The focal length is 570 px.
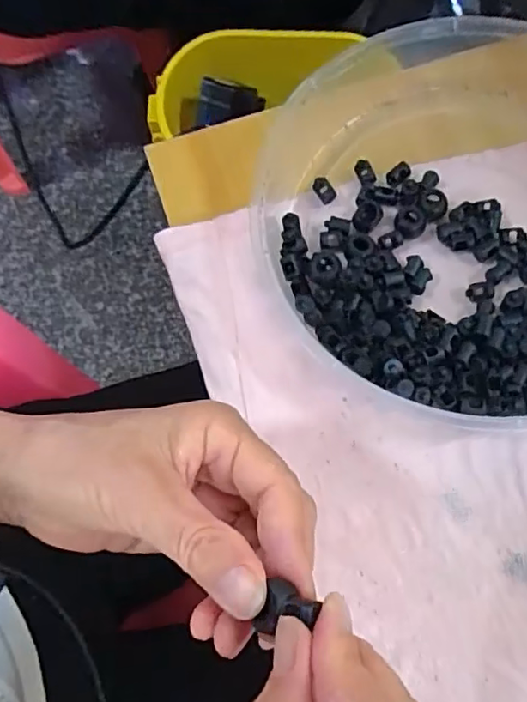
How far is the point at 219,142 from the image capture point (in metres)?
0.382

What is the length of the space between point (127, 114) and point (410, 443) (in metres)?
0.973

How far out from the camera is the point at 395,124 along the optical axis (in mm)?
356

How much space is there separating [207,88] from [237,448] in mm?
459

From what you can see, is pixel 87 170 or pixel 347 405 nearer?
pixel 347 405

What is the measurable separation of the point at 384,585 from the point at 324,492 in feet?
0.178

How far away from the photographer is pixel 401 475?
278 mm

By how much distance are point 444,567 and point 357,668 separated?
0.397ft

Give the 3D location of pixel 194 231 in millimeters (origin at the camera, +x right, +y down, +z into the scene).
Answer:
(-37, -66, 341)

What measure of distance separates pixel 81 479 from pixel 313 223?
0.664 ft

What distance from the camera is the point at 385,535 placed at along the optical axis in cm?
26.4

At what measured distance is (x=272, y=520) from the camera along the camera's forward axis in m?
0.196

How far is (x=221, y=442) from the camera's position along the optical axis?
0.218 meters

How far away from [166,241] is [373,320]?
0.127 m

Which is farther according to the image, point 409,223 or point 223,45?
point 223,45

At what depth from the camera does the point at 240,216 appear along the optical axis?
0.340 meters

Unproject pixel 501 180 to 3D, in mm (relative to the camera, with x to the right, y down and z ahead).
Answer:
(141, -99, 330)

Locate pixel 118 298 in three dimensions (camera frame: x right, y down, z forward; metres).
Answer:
(-0.220, -0.077, 0.942)

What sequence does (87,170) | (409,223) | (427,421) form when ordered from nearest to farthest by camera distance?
(427,421)
(409,223)
(87,170)

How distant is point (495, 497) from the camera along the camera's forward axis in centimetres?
26.5

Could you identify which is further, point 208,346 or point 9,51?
point 9,51

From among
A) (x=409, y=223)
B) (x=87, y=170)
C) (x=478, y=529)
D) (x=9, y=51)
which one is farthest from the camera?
(x=87, y=170)

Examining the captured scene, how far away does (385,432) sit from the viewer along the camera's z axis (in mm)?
288
